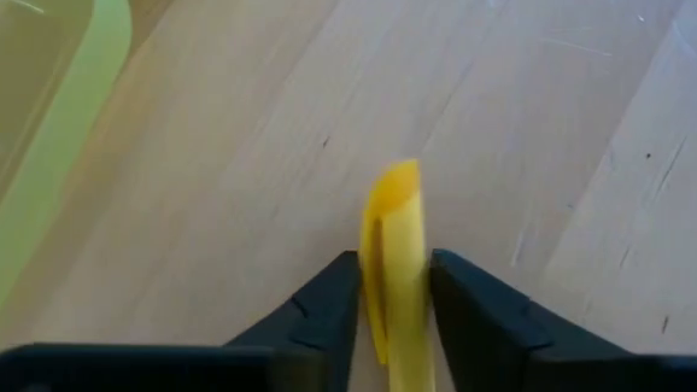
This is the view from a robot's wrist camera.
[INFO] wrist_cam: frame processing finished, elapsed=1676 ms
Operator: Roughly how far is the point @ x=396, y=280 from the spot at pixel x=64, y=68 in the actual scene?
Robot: ~107 mm
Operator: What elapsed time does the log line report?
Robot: 1676 ms
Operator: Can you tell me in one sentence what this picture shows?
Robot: A close-up view from a gripper shows its dark fingers on either side of a slim yellow object over a light wooden surface.
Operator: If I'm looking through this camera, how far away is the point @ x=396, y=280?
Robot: ~92 mm
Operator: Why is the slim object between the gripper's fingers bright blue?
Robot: It isn't blue; it's yellow.
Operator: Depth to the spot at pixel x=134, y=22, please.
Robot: ~112 mm
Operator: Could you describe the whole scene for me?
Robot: Two dark gripper fingers reach in from the bottom, with a narrow yellow object between them. The surface below is pale wood with a few small dark marks and scratches. Part of a light green, curved-edged item that looks like a container is visible in the upper left.
